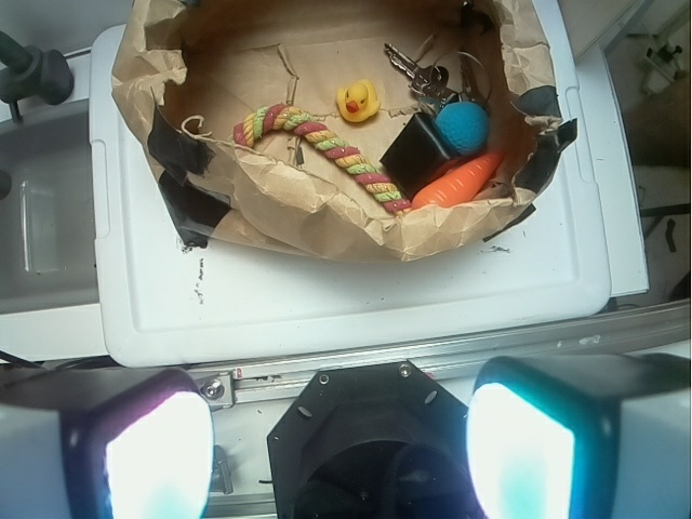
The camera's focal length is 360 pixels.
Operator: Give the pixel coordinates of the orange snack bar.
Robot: can't see any orange snack bar
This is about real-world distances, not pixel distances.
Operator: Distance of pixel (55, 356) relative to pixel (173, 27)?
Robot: about 10.8 inches
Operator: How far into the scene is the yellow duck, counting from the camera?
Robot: about 10.4 inches
